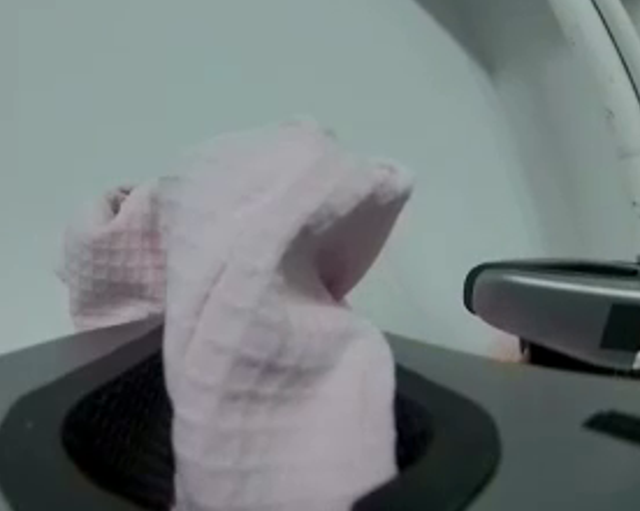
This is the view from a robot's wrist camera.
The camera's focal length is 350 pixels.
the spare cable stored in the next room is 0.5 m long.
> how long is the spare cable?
0.5 m
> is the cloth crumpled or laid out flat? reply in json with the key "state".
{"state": "crumpled"}
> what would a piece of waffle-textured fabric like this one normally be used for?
it's normally used for drying or wiping things.
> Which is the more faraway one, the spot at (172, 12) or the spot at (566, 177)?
It's the spot at (566, 177).
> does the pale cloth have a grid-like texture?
yes, it does
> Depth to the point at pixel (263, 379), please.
That's 7.5cm.
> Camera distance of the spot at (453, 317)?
It's roughly 64.9cm from the lens.
